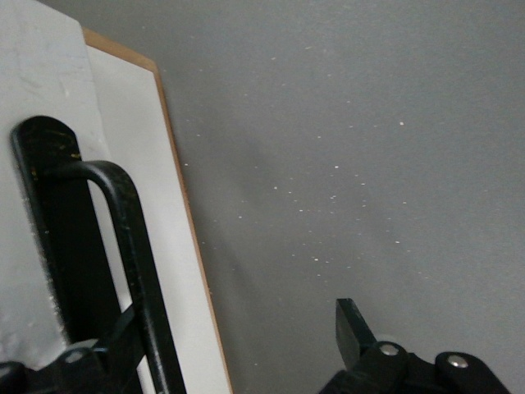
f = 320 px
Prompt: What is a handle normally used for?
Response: It is gripped by hand to pull, push or hold the thing it is attached to.

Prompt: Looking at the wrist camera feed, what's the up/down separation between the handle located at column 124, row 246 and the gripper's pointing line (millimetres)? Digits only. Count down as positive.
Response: -49

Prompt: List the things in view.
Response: A black handle, a white panel with a brown edge, a speckled grey surface and black gripper fingers.

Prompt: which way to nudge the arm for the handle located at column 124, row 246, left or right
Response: left

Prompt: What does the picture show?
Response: A close view of a black handle on a white panel with a brown edge, beside a grey surface dotted with small pale specks, with black gripper parts at the bottom.

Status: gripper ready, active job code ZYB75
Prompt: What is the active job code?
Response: ZYB75

